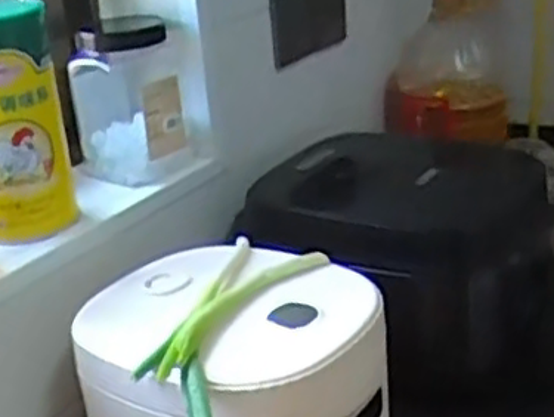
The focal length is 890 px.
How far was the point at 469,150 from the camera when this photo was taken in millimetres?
978

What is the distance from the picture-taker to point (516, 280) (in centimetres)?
84.7

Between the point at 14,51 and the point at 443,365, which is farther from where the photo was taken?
the point at 443,365

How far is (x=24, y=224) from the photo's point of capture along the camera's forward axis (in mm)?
803

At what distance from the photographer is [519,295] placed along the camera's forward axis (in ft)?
2.80

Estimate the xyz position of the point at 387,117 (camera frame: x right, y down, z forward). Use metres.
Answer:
(0.148, -0.121, 1.190)

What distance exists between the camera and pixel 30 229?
2.654 ft

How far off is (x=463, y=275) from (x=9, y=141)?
0.42 metres

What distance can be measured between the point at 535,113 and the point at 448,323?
4.862 ft

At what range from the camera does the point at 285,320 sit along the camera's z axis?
690mm

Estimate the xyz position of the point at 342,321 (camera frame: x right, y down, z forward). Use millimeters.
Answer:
(50, 86, 683)

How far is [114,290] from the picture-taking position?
30.11 inches

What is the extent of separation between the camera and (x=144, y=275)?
78.1 centimetres

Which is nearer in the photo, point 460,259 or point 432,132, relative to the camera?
point 460,259

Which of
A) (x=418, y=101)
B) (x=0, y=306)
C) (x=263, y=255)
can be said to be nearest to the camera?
(x=0, y=306)

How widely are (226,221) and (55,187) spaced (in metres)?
0.25

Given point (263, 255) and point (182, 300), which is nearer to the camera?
point (182, 300)

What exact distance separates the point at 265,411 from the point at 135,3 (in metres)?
0.52

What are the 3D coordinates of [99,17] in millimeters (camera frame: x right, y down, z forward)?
(-198, -213, 995)

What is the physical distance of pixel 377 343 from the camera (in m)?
0.70

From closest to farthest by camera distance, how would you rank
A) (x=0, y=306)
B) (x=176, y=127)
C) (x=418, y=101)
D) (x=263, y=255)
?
(x=0, y=306) < (x=263, y=255) < (x=176, y=127) < (x=418, y=101)

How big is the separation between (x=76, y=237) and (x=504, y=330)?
41.8cm

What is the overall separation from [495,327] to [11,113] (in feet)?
1.62
